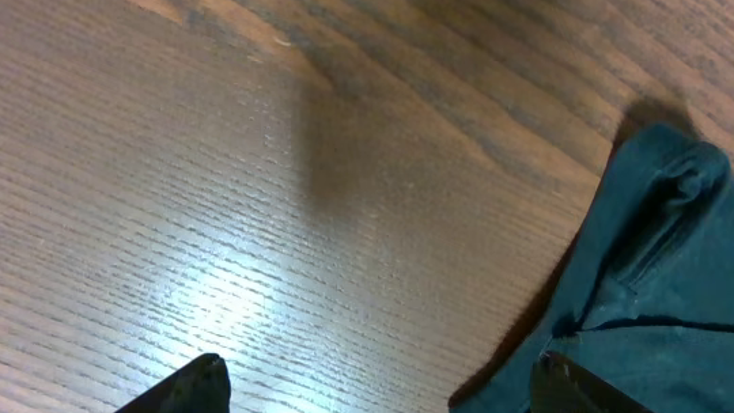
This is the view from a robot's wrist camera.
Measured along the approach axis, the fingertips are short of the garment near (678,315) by 99 mm.
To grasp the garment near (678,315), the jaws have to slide right.
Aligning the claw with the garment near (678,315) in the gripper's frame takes 145 mm right and 62 mm down.
